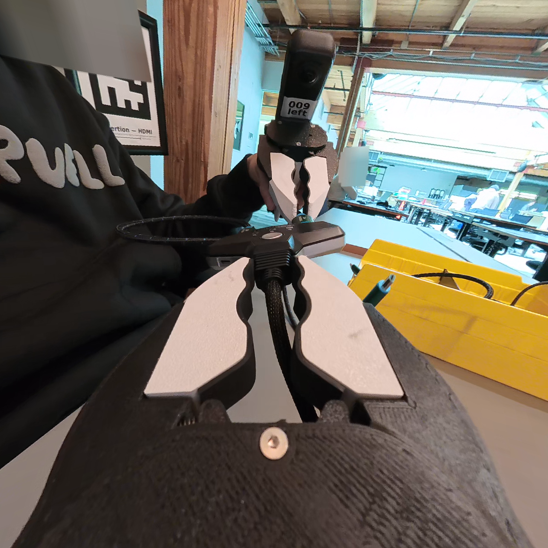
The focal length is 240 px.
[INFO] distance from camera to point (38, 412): 16.5 centimeters
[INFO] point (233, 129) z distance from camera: 86.5 centimeters
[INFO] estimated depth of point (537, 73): 368.6 centimeters
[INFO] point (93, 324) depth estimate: 20.4 centimeters
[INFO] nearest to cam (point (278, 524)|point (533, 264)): point (278, 524)
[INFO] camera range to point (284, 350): 11.1 centimeters
